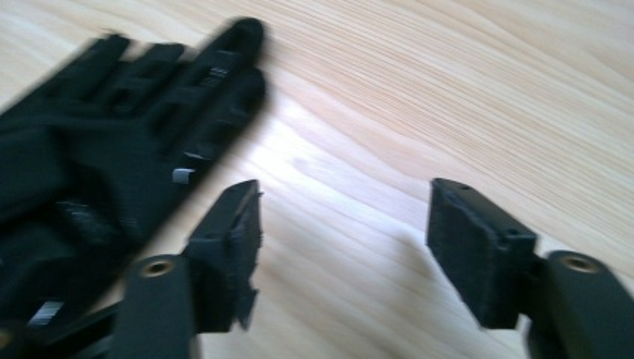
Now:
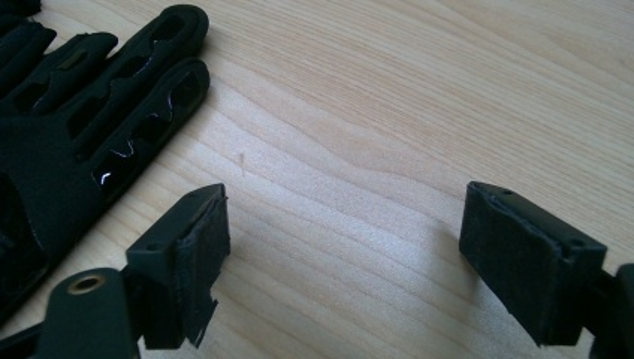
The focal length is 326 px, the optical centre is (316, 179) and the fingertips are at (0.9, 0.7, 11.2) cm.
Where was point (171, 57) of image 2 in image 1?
[236, 67]
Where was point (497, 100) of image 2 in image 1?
[539, 117]
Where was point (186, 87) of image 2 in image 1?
[247, 95]
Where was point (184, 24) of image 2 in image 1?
[246, 36]
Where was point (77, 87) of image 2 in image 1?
[156, 93]
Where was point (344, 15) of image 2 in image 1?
[394, 29]
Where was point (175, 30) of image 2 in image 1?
[239, 41]
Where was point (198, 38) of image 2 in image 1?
[260, 49]
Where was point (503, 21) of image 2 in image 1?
[549, 38]
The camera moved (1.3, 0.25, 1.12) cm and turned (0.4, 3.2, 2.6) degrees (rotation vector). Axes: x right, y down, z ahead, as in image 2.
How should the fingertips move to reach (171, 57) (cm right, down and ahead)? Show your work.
Same point in image 1: (236, 67)
Lens distortion: small
Corrected for the turn = (236, 67) rotated by (-0.4, -3.2, -2.6) degrees = (212, 72)
Disparity in x = 212 − 171 = 41 px
Pixels from centre = 212 − 316 = -104 px
Depth = (focal length × move right − pixels from centre × move ahead) ÷ disparity = (326 × 1.3 − (-104) × 1.12) ÷ 41 = (423.8 − (-116.48)) ÷ 41 = 540.28 ÷ 41 = 13.2 cm
Right of the camera = (x − centre x) × depth ÷ focal length = (171 − 316) × 13.2 ÷ 326 = -5.9 cm
Down from the camera = (y − centre y) × depth ÷ focal length = (57 − 179) × 13.2 ÷ 326 = -4.9 cm
From the fingertips = (right, down, depth) − fingertips = (-5.9, -4.9, 13.2) − (0.9, 0.7, 11.2) = (-6.8, -5.6, 2.0) cm
Between the fingers? no
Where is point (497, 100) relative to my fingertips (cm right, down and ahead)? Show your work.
Same point in image 1: (539, 117)
Lens distortion: small, but the parallax is too slight for a reliable depth
Depth by eye ≈ 13.6 cm
Right of the camera = (x − centre x) × depth ÷ focal length = (497 − 316) × 13.6 ÷ 326 = 7.6 cm
Down from the camera = (y − centre y) × depth ÷ focal length = (100 − 179) × 13.6 ÷ 326 = -3.3 cm
From the fingertips = (right, down, depth) − fingertips = (7.6, -3.3, 13.6) − (0.9, 0.7, 11.2) = (6.7, -4.0, 2.4) cm
Between the fingers? no
